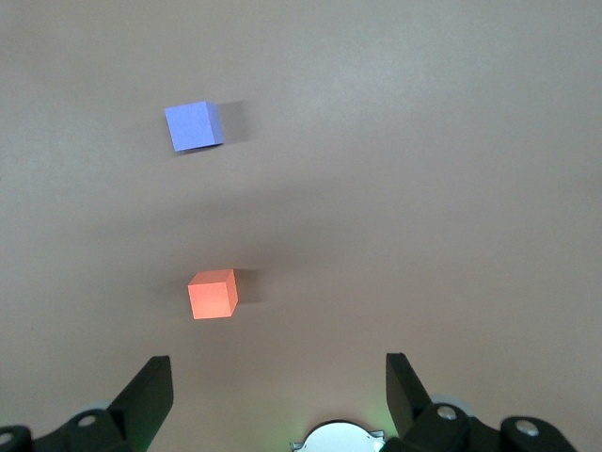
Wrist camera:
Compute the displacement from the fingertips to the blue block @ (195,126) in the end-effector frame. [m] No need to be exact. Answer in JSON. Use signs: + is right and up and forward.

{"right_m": -0.14, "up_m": 0.16, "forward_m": 0.37}

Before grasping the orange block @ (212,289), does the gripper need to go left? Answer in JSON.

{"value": true}

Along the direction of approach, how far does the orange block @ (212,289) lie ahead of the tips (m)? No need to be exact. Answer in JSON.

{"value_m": 0.41}

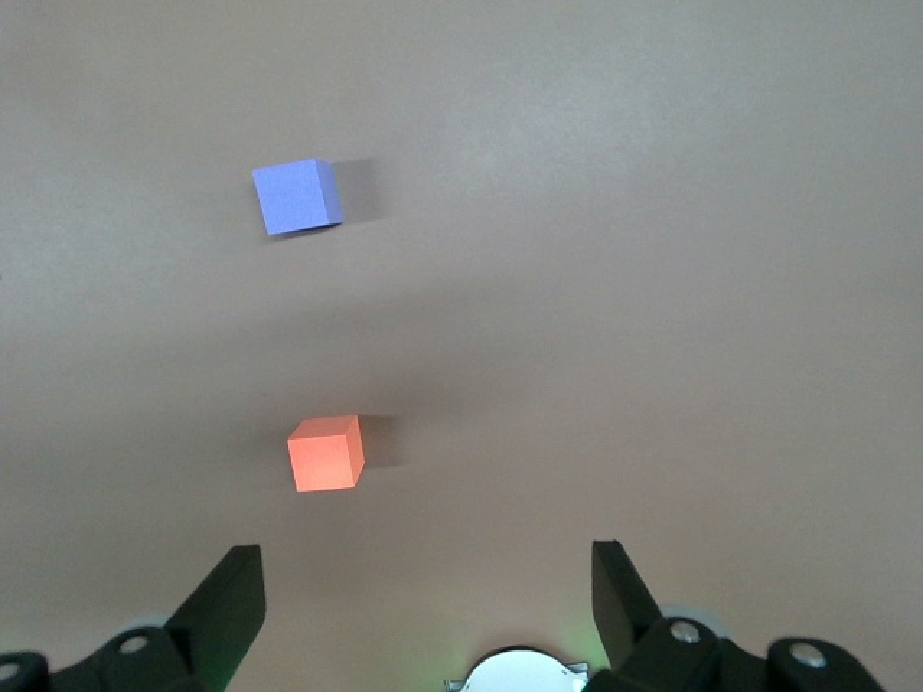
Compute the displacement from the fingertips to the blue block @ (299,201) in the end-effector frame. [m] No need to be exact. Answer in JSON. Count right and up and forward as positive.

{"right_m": -0.14, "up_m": 0.15, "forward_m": 0.37}

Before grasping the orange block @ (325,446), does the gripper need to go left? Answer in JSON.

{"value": true}

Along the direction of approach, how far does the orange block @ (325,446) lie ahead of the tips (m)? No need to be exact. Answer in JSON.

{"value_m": 0.41}

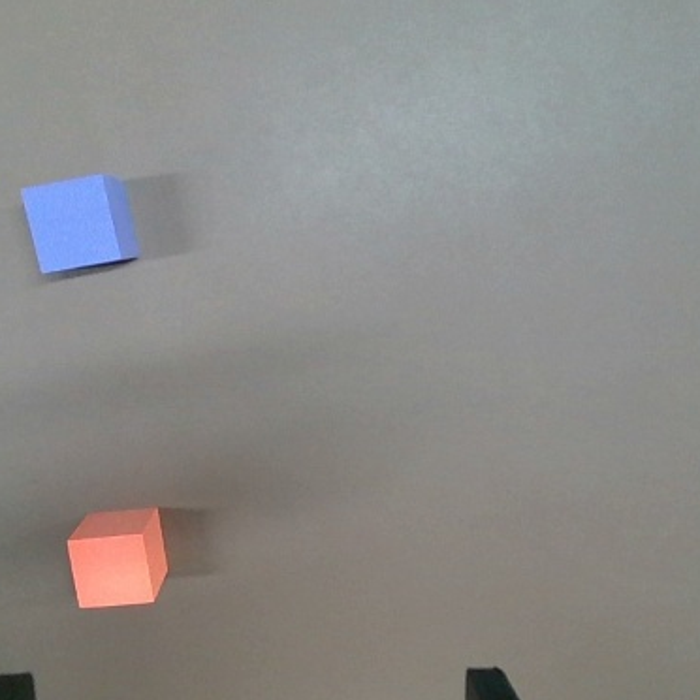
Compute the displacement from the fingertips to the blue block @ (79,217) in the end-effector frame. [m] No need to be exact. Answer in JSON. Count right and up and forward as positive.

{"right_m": -0.14, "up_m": 0.16, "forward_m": 0.37}

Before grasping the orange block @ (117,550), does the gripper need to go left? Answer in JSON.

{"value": true}

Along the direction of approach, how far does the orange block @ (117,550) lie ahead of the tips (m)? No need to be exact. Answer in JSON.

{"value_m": 0.41}

